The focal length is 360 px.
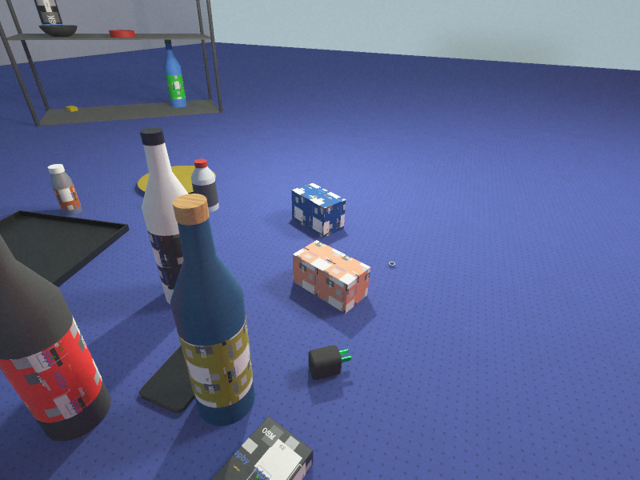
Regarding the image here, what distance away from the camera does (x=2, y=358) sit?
359 millimetres

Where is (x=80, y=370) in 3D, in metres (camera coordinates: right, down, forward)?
(-0.276, 0.151, 0.416)

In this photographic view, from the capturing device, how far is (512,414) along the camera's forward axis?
487 millimetres

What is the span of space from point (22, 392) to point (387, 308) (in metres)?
0.516

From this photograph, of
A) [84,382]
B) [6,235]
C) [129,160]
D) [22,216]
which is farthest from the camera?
[129,160]

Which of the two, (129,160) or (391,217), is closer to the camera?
(391,217)

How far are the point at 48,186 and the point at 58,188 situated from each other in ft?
0.776

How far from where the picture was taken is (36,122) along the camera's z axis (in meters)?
1.510

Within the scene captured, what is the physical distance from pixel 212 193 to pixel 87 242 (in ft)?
0.966

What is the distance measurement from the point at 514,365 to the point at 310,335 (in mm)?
319

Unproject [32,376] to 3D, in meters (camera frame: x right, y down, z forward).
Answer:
(-0.300, 0.142, 0.377)

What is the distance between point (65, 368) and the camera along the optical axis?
1.302ft

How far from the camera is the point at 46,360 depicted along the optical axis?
1.238 feet

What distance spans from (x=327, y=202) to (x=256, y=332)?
354 mm

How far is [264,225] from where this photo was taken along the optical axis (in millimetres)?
888

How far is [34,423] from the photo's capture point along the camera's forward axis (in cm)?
45.8

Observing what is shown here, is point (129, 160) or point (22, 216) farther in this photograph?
point (129, 160)

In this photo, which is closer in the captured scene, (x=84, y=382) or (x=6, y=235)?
(x=84, y=382)

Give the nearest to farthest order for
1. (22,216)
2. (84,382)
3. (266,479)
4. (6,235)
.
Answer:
(266,479), (84,382), (6,235), (22,216)

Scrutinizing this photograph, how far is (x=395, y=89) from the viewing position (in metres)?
2.451

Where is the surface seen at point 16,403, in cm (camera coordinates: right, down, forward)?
(-40.3, 21.7, 48.0)

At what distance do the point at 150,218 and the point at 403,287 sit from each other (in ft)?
1.519

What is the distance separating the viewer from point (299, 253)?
2.213ft
